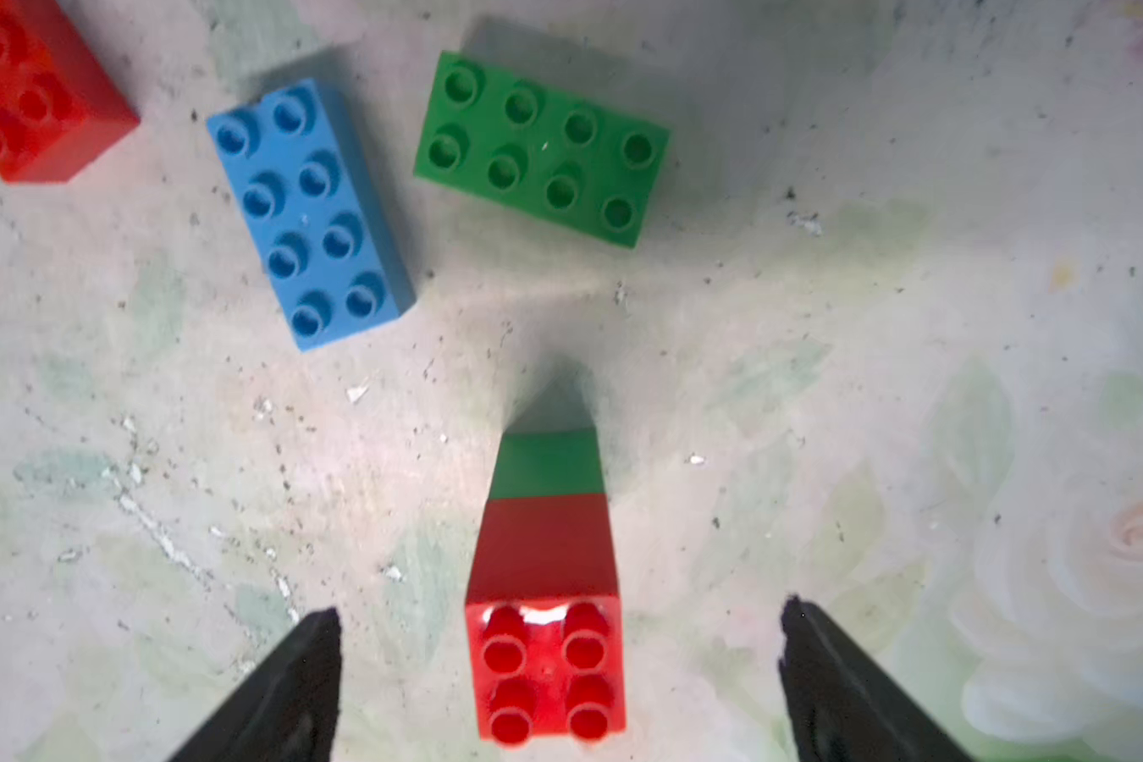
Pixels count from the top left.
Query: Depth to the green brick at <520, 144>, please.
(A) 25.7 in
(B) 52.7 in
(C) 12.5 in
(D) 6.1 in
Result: D
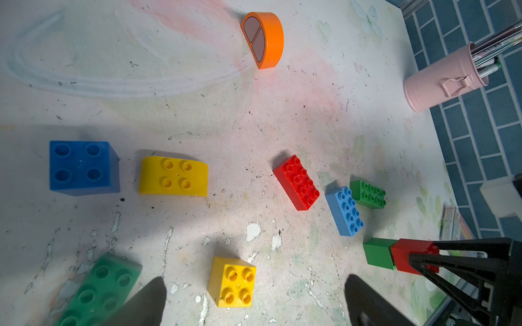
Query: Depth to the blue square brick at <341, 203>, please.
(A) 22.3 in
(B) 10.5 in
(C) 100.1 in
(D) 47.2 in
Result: B
